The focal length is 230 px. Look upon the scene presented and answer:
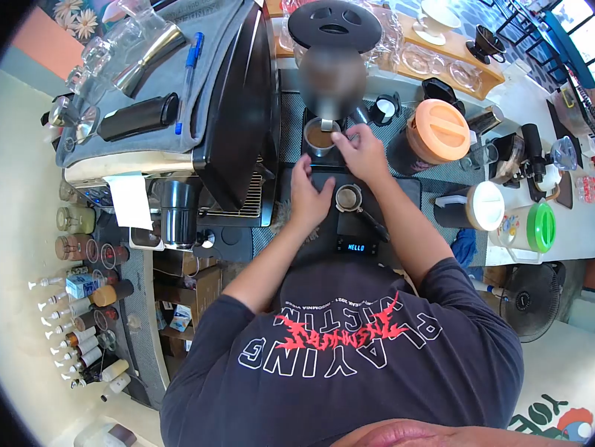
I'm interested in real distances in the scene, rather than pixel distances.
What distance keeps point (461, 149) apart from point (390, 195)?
0.726 feet

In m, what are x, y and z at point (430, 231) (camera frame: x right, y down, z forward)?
(0.262, 0.016, 0.399)

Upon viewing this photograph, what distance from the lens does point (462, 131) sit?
0.394 meters

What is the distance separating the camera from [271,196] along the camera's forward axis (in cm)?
56.0

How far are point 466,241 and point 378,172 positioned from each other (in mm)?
460

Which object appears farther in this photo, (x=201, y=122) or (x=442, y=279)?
(x=442, y=279)

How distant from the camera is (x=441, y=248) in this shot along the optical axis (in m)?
0.392

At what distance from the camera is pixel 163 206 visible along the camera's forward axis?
0.225 metres

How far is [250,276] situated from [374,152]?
1.172ft

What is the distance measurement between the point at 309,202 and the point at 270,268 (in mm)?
164

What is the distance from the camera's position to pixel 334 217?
660 millimetres

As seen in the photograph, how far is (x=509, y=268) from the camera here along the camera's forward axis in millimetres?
1334

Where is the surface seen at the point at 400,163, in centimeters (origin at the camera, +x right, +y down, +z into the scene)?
(32.2, -18.9, 64.7)

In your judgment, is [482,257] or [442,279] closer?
[442,279]

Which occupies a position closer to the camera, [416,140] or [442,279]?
[442,279]

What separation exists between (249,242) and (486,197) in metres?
0.682

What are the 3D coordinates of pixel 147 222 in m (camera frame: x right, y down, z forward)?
(-0.177, -0.001, 0.228)

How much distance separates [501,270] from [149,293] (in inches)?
96.52

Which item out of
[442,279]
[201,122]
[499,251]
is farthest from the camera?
[499,251]

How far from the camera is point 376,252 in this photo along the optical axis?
2.104ft

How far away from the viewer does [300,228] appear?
49.7 centimetres

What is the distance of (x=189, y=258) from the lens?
110.4cm

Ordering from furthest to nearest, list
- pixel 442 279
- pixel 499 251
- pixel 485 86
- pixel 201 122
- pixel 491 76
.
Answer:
pixel 499 251 → pixel 485 86 → pixel 491 76 → pixel 442 279 → pixel 201 122
